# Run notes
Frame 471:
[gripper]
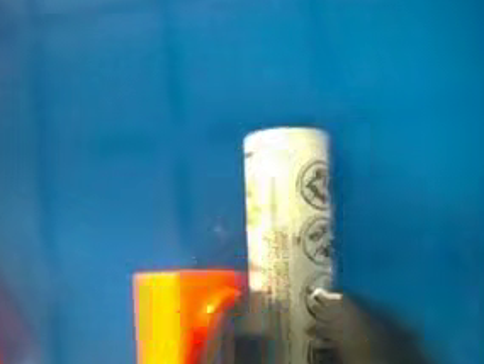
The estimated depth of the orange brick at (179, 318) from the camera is 4.2 in.
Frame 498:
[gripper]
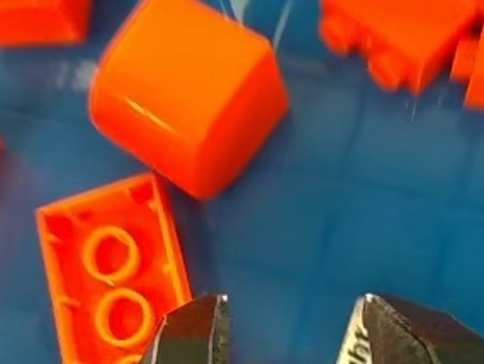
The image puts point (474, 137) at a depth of 6.5 in.
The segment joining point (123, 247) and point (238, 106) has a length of 1.8 in.
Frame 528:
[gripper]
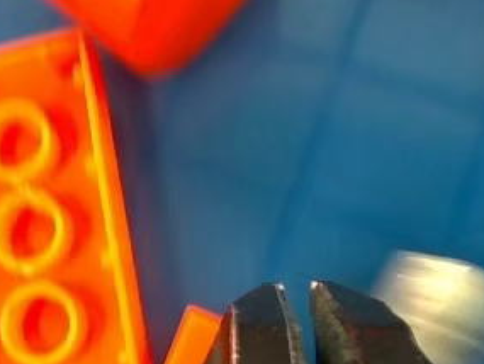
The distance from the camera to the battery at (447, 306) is 4.5 in.
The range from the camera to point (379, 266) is 4.7 in.
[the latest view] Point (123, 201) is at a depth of 4.7 in.
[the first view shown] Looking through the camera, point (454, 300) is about 4.5 in away.
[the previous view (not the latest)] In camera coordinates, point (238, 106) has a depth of 6.0 in.
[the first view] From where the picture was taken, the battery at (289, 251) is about 4.0 in away.
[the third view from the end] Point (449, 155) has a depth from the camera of 4.6 in.
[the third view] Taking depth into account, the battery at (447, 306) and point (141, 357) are 2.1 in apart.
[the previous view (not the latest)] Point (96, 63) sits 7.3 in from the camera.
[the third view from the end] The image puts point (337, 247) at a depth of 4.7 in.
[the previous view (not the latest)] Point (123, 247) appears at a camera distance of 6.5 in.
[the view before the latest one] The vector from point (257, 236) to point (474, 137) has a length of 2.2 in.
